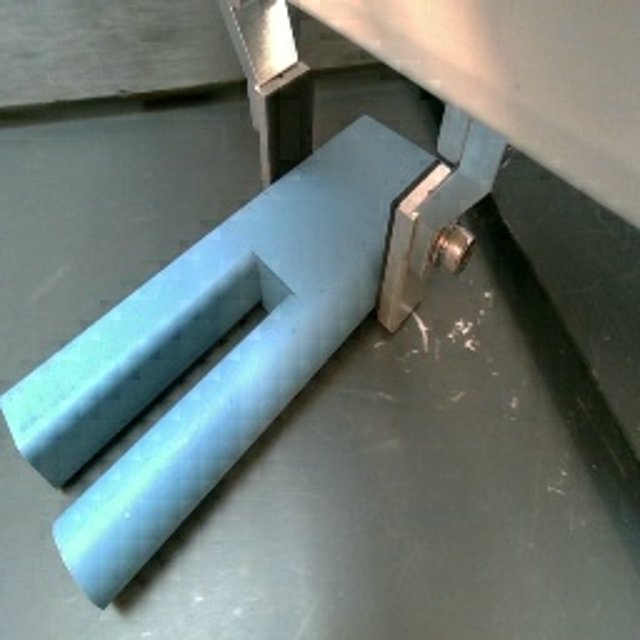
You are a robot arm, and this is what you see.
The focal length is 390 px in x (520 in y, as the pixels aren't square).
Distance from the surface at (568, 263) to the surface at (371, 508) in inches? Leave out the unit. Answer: 3.5
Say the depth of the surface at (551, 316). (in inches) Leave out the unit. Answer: 5.5
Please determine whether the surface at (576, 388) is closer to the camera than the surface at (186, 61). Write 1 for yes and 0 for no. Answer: 1
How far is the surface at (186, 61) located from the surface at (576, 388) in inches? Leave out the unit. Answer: 8.2
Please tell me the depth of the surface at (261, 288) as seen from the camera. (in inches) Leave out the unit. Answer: 5.4
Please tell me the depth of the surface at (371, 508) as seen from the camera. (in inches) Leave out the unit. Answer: 4.2
